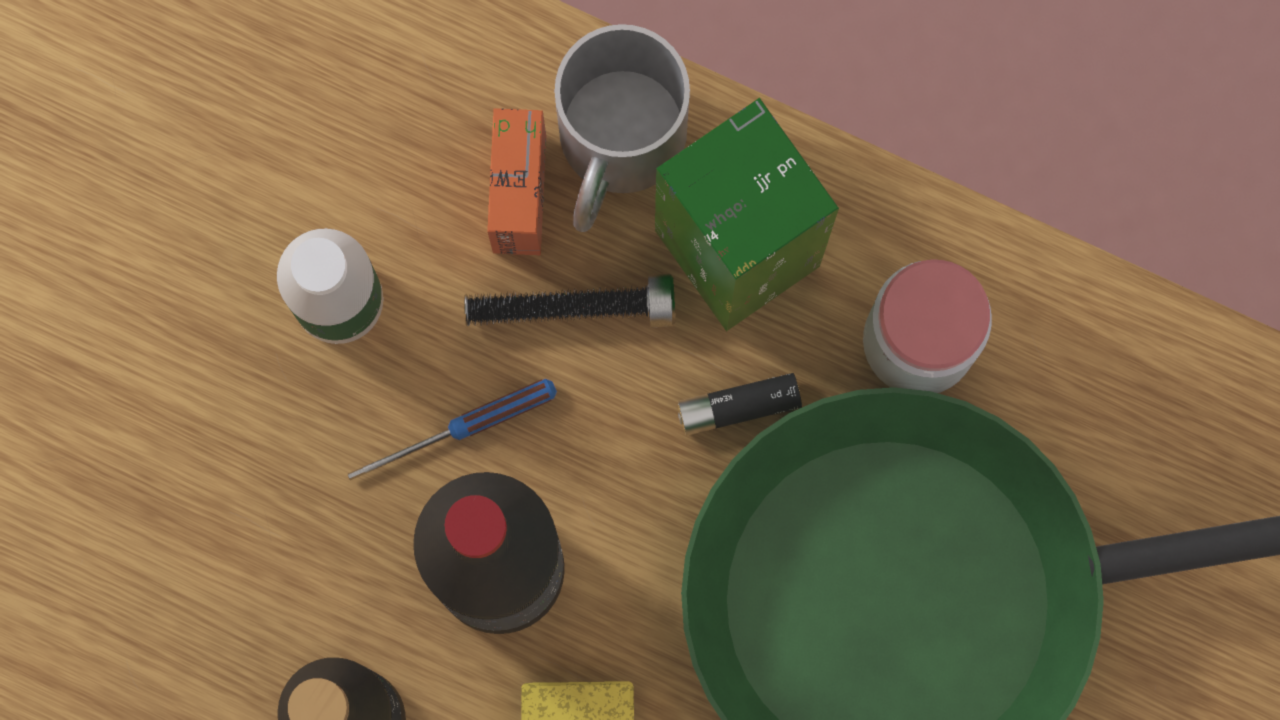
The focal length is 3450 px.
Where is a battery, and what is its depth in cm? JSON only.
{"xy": [739, 404], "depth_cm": 199.7}
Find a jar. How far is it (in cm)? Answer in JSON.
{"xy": [927, 326], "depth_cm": 191.2}
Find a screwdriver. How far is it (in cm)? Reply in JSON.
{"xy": [477, 420], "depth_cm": 200.4}
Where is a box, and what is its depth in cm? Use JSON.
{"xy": [743, 214], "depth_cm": 183.2}
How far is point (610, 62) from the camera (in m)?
2.013
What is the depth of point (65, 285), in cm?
202.7
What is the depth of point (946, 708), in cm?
199.1
